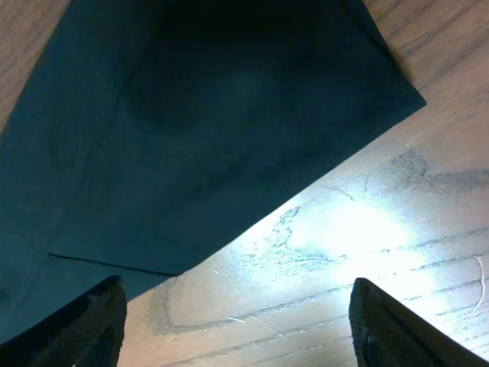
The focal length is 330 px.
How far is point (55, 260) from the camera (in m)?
0.201
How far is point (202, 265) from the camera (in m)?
0.186
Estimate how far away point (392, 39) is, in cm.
12.5
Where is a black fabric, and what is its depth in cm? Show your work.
Location: (197, 103)
Opposite edges: (48, 43), (200, 260)
Apparent size = sqrt((200 - 48)**2 + (260 - 43)**2) = 265 px
Actual size ~ 12.8 cm
Distance = focal length * actual size / apparent size = 330 * 12.8 / 265 = 15.9 cm
